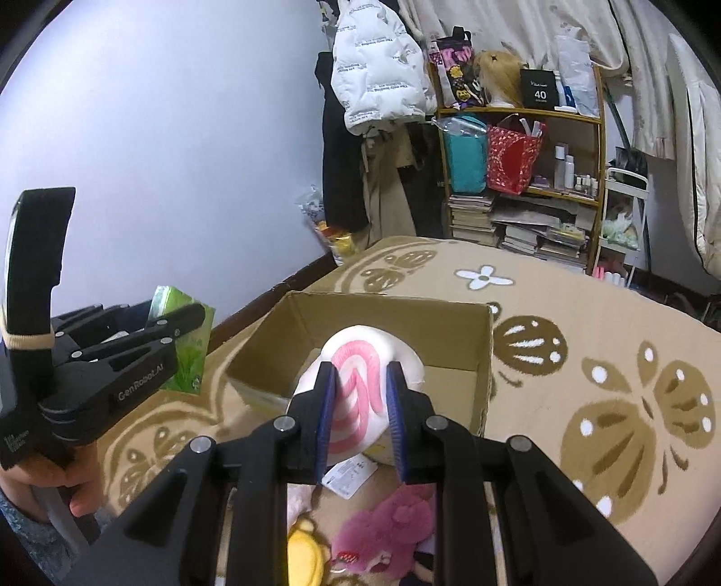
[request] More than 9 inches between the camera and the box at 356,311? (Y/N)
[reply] Y.
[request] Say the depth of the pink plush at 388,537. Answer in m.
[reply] 0.164 meters.
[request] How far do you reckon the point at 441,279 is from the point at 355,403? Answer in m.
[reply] 0.421 meters.
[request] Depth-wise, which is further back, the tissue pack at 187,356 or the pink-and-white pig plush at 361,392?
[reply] The tissue pack.
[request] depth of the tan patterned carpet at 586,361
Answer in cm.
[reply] 28.1 centimeters.
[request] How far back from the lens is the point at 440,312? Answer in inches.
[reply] 11.2 inches.
